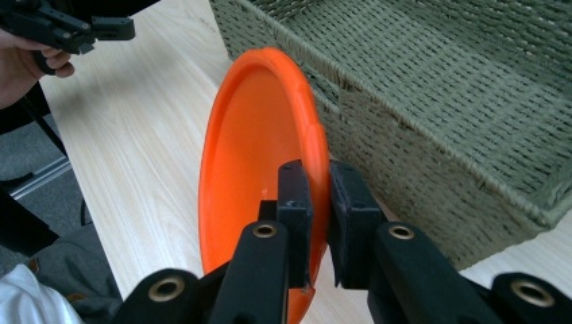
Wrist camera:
What distance separates the plate from the camera in centimetres? Answer in a sentence. Answer "none" if you can't see it.
Along the camera's viewing axis, the plate is 20.0 cm out.
I want to know how far the surface at (108,88) is from the camera. Measure in centimetres. Tell me briefly.
The depth of the surface at (108,88) is 43.3 cm.
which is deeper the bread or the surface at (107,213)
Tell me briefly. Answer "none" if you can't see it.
none
